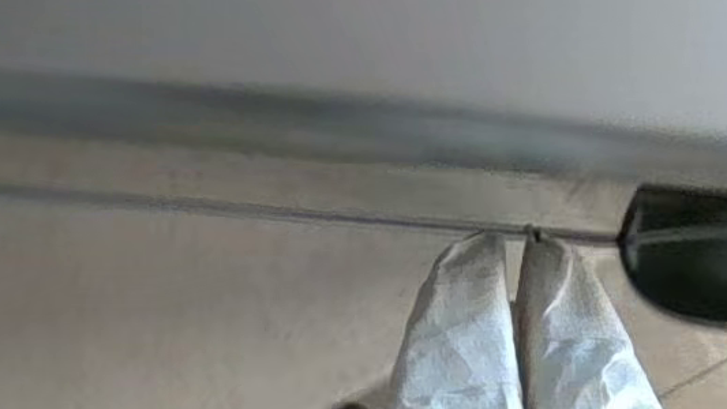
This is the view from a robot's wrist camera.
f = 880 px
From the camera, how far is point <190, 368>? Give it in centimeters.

36.7 cm.

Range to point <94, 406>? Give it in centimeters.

36.4 cm.

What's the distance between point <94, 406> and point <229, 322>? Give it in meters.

0.065 m.

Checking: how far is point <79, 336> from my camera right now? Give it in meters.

0.365 m.

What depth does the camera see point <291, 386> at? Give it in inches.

14.6 in.

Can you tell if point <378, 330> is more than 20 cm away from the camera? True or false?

True.

